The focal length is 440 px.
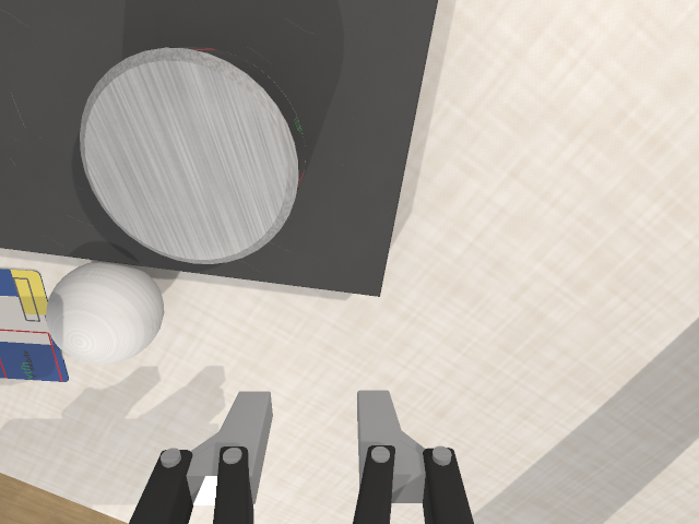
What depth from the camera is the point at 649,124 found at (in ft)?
0.731

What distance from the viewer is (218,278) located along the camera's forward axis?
266 millimetres

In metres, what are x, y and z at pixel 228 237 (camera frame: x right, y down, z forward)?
(-0.050, -0.010, 0.182)

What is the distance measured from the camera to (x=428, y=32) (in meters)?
0.179

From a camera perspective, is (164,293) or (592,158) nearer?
(592,158)

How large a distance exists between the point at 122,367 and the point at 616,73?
33.5 centimetres

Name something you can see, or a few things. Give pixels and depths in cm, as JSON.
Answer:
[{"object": "box", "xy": [297, 46], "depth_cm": 18.2}, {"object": "ball", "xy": [105, 312], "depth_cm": 21.8}, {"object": "card", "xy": [26, 330], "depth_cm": 28.4}, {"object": "can", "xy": [192, 153], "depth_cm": 16.7}]

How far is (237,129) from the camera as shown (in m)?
0.163

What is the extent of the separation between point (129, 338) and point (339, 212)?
4.98 inches

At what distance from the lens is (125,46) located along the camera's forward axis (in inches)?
7.22

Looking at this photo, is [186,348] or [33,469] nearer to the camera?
[186,348]

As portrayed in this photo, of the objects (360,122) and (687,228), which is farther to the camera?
(687,228)

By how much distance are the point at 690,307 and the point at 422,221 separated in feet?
0.577

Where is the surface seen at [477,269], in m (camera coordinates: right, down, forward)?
(0.075, 0.004, 0.260)

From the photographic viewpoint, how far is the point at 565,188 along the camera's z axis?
23.8 centimetres

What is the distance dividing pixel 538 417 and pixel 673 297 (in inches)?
4.58

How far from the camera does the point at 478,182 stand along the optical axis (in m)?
0.237

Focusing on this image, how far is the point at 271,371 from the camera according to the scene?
29.7 cm
